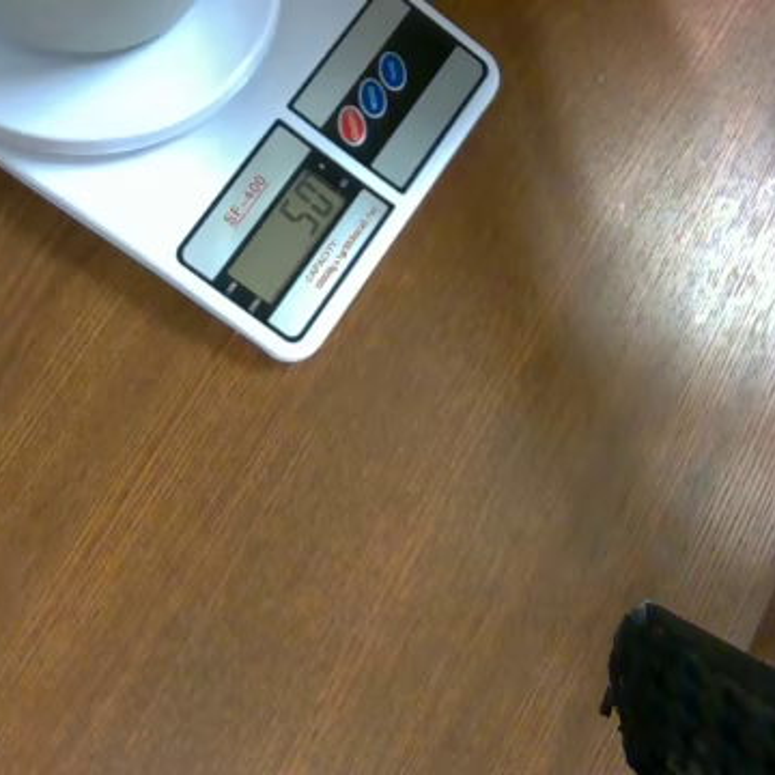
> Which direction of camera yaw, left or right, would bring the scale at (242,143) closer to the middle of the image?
left
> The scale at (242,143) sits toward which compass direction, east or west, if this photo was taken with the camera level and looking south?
east
